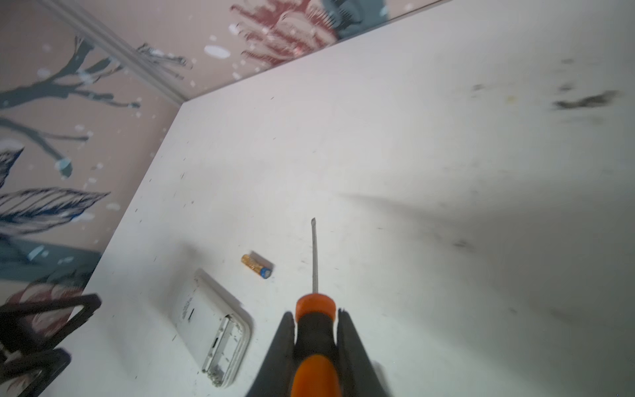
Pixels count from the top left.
Roughly how much farther back than the spot at pixel (400, 18) is the spot at pixel (323, 24)?
A) 88 millimeters
B) 137 millimeters
C) 56 millimeters
=> C
Roughly how much farther back than the spot at pixel (186, 346) is the spot at pixel (177, 287)?
A) 52 millimeters
B) 26 millimeters
C) 106 millimeters
=> A
Roughly how much farther back than the spot at pixel (177, 265) is the spot at pixel (149, 240)?
A) 45 millimeters
B) 89 millimeters
C) 63 millimeters
=> B
Compute the depth of the spot at pixel (206, 201) in camera coordinates.
A) 360 millimeters
B) 1066 millimeters
C) 517 millimeters
D) 742 millimeters
=> A
